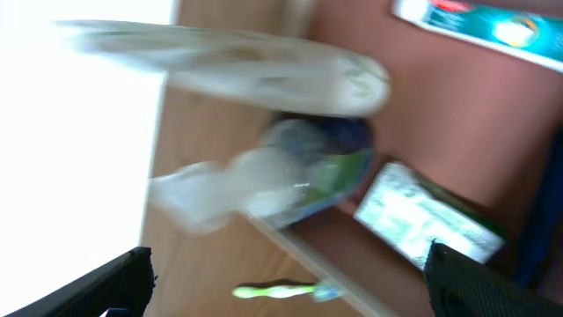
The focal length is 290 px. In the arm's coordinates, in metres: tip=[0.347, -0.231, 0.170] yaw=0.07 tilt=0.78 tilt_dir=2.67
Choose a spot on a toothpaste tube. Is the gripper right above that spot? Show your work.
Toothpaste tube: at (522, 34)
Where the gripper would land: (411, 194)
Gap right in the image: about 0.056 m
Gap up in the image: about 0.101 m
Image right, in the arm's axes = (cos(yaw), sin(yaw)) = (cos(0.07), sin(0.07)) = (0.998, 0.070)
Image up, in the arm's axes = (-sin(yaw), cos(yaw)) = (-0.070, 0.998)
Move = gap right * image right + gap up * image up = 0.056 * (0.998, 0.070) + 0.101 * (-0.070, 0.998) = (0.049, 0.105) m
Target = tip + move = (0.347, -0.231) + (0.049, 0.105) = (0.396, -0.126) m
Distance to move = sqrt(0.049^2 + 0.105^2) = 0.116 m
Lined up (within 0.02 m)? 0.116 >= 0.02, so no
